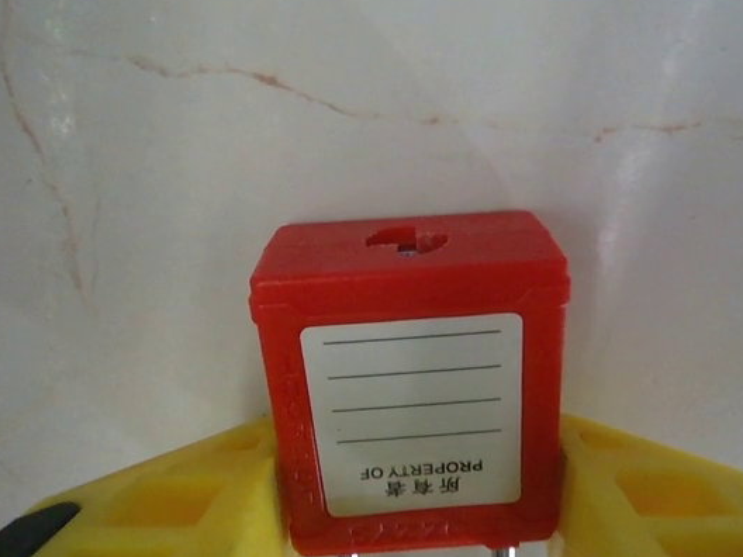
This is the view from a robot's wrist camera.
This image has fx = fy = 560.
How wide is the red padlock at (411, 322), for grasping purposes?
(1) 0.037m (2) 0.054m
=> 1
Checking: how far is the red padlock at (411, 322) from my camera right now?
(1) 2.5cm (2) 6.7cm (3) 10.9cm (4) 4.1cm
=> 2
